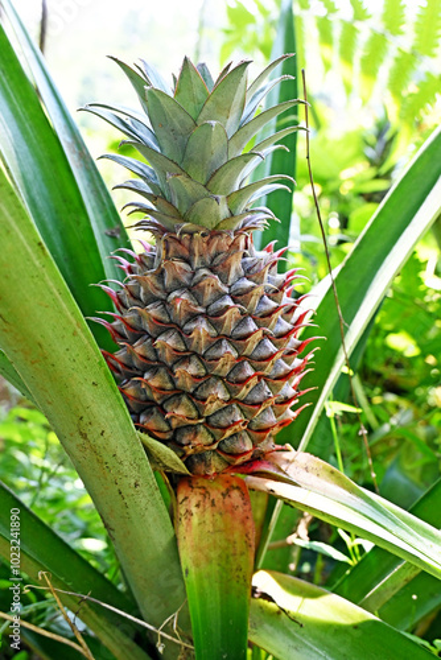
- How wide is the pineapple crown at (200, 147) from the gripper's point of view? A rough figure will do.
- 0.12 m
- Quick one: is the pineapple at (205, 269) under 0.05 m wide?
- no
- What does the spiky pineapple leaf at (227, 99) measure across? A rough figure will do.
- 0.02 m
- What is the longest measurement of the pineapple at (205, 269)? A rough figure will do.
- 0.27 m
- Tell me how far into the scene the spiky pineapple leaf at (227, 99) sits, measured from the camera. A rough figure will do.
- 0.51 m
